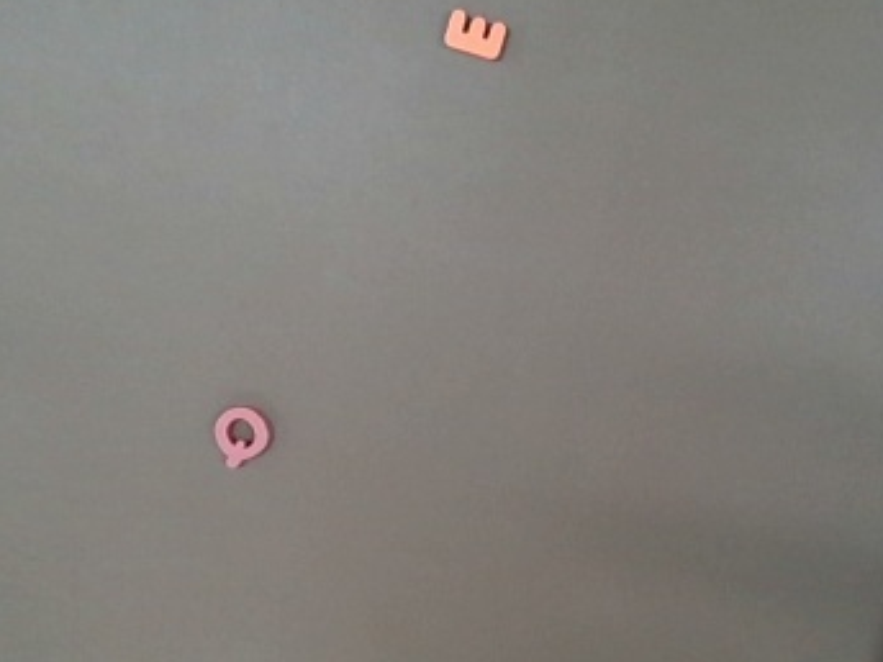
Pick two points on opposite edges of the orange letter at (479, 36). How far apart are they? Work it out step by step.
Physical size ≈ 3.4 cm
Edges: (445, 26), (504, 44)
Apparent size = √((504 − 445)² + (44 − 26)²) = 62 px
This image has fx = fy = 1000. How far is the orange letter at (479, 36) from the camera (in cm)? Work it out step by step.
Depth = focal length × physical size ÷ apparent size = 1000 × 3.4 ÷ 62 = 54.8 cm
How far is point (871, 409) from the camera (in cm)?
57.8
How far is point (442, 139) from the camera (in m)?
0.568
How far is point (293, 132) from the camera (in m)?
0.574
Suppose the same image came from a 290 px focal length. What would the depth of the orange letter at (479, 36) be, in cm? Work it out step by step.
Depth = focal length × physical size ÷ apparent size = 290 × 3.4 ÷ 62 = 15.9 cm
